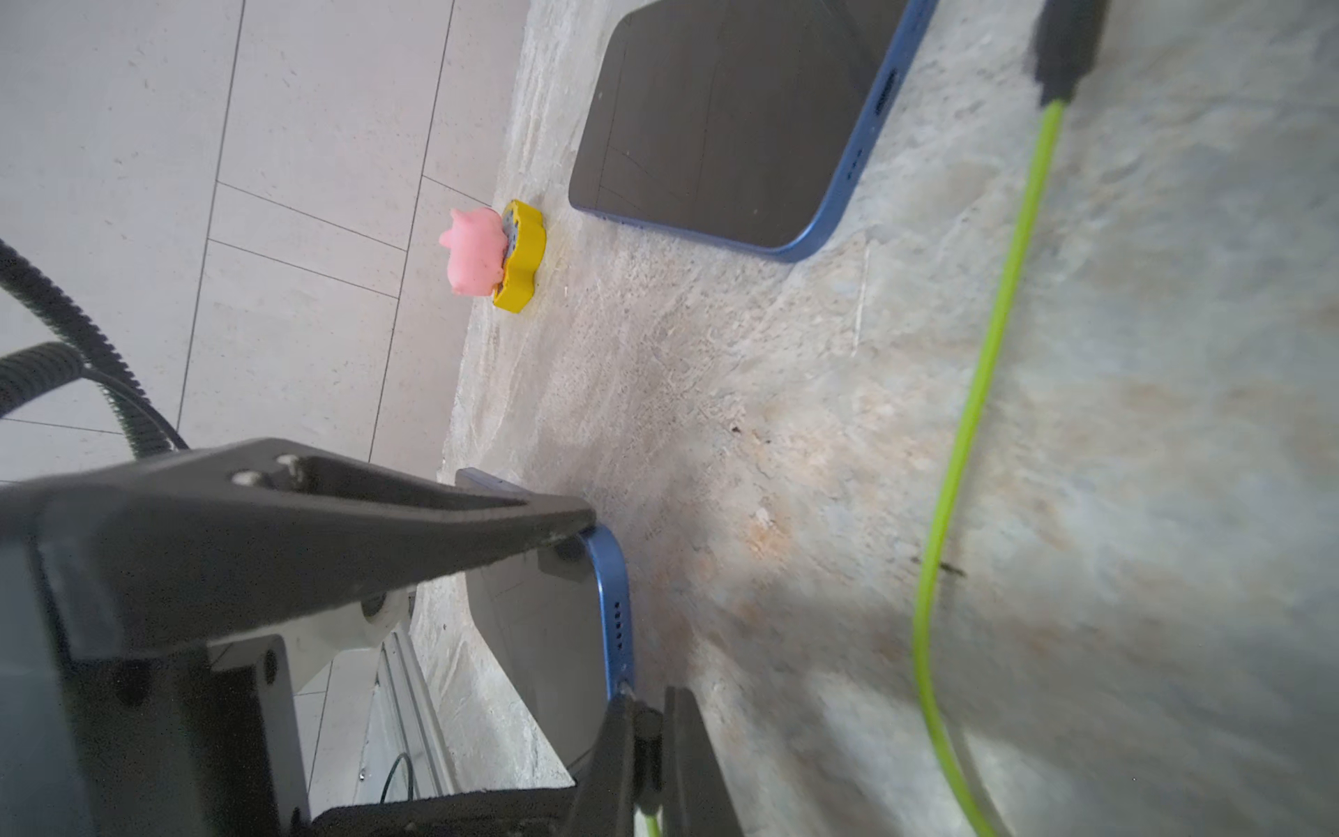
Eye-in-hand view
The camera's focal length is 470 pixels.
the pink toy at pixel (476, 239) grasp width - 1.1 in
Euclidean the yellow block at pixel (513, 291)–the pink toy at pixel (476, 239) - 1.2 in
